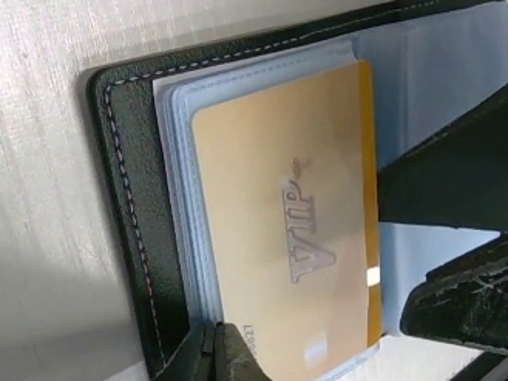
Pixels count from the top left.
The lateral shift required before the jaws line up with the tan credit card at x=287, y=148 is 1.8 cm right.
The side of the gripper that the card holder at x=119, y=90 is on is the left.
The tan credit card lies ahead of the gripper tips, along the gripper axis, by 2.9 cm.
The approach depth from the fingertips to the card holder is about 2.0 cm.
